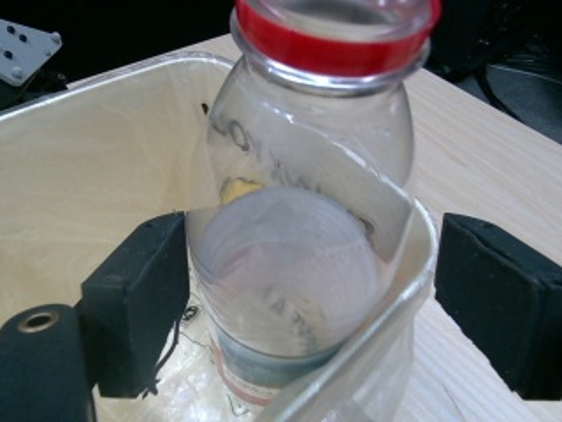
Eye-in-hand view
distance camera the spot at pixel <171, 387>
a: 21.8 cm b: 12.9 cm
a

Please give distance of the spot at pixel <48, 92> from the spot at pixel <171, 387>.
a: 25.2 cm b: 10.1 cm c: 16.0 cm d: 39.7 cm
a

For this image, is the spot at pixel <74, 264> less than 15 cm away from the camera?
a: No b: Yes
a

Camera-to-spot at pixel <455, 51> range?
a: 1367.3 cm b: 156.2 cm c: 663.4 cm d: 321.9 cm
b

